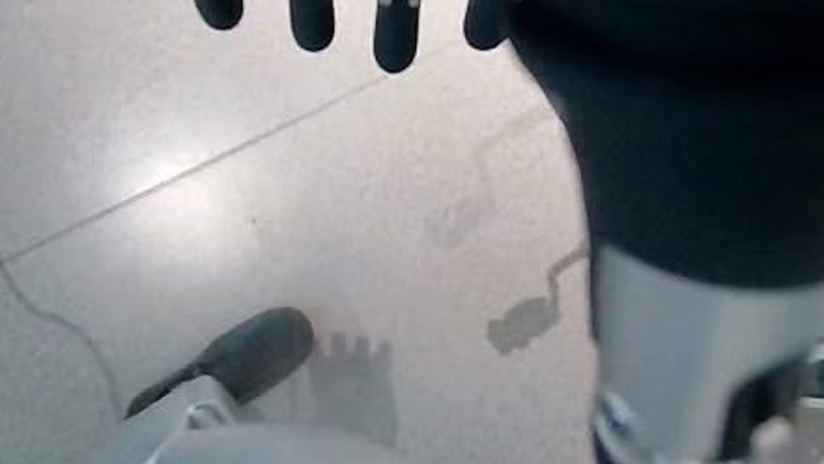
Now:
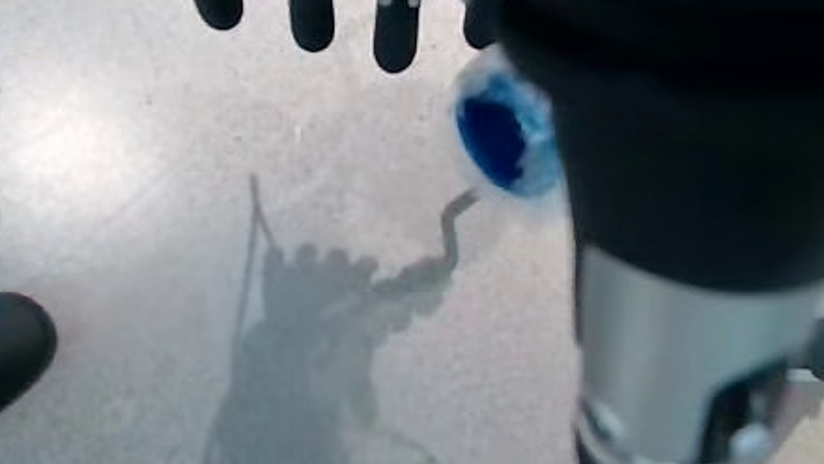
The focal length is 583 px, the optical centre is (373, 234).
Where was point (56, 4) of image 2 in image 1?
[312, 142]
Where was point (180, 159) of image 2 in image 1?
[387, 242]
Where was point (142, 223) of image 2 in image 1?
[364, 284]
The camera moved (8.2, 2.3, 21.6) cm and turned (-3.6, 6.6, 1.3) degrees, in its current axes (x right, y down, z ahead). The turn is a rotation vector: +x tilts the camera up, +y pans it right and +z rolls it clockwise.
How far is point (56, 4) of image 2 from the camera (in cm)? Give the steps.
Match in image 1: (312, 142)
Lens distortion: small
Corrected for the turn = (312, 142) rotated by (3.6, -6.6, -1.3) degrees = (239, 104)
Shift in x = 239 - 56 = 183 px
Pixels from centre = 239 - 373 = -134 px
Depth = (focal length · move right - pixels from centre · move ahead) / shift = (583 · 8.2 - (-134) · 21.6) / 183 = (4780.6 - (-2894.4)) / 183 = 7675 / 183 = 41.9 cm
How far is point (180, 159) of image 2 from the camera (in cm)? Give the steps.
Match in image 1: (387, 242)
Lens distortion: small
Corrected for the turn = (387, 242) rotated by (3.6, -6.6, -1.3) degrees = (319, 206)
Shift in x = 319 - 180 = 139 px
Pixels from centre = 319 - 373 = -54 px
Depth = (focal length · move right - pixels from centre · move ahead) / shift = (583 · 8.2 - (-54) · 21.6) / 139 = (4780.6 - (-1166.4)) / 139 = 5947 / 139 = 42.8 cm
